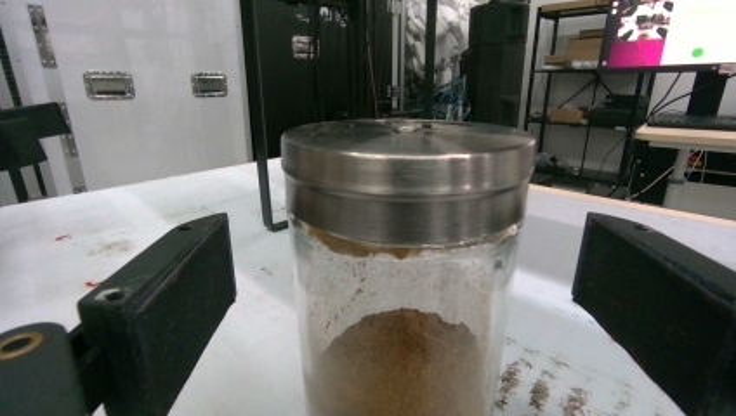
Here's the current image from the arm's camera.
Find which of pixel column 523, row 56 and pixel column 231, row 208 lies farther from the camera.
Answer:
Pixel column 523, row 56 is the farther one.
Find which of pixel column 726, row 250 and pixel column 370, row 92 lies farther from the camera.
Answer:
Pixel column 370, row 92 is the farther one.
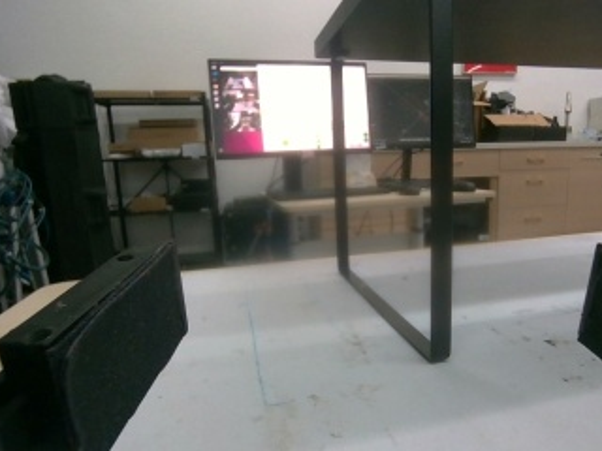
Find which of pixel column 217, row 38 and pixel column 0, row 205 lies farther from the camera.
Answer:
Pixel column 217, row 38 is the farther one.
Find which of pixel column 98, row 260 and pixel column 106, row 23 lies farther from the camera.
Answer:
Pixel column 106, row 23 is the farther one.
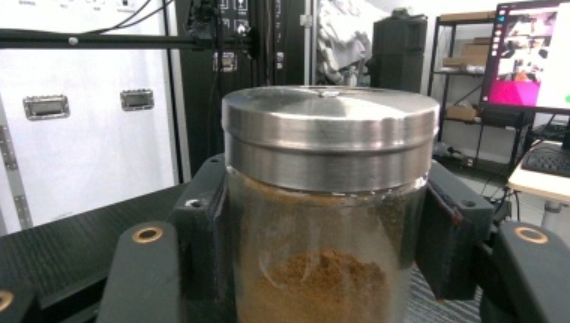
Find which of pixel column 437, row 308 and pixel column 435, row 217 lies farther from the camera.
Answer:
Pixel column 437, row 308 is the farther one.
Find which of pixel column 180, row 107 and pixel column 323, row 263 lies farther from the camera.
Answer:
Pixel column 180, row 107 is the farther one.
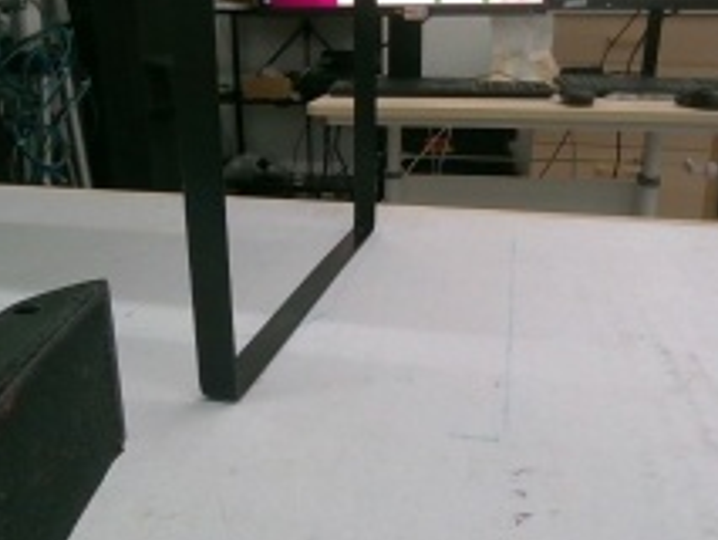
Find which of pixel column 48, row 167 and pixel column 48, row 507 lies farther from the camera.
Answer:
Pixel column 48, row 167 is the farther one.
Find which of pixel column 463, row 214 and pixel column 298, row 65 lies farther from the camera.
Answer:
Pixel column 298, row 65 is the farther one.
